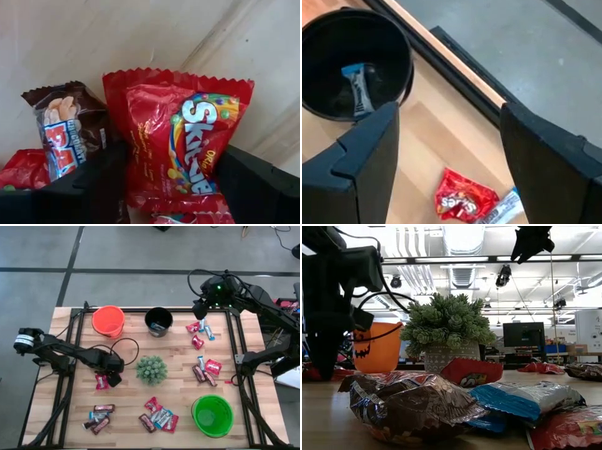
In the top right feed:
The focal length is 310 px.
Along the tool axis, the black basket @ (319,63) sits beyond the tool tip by 12 inches.
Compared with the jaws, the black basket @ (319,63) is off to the left.
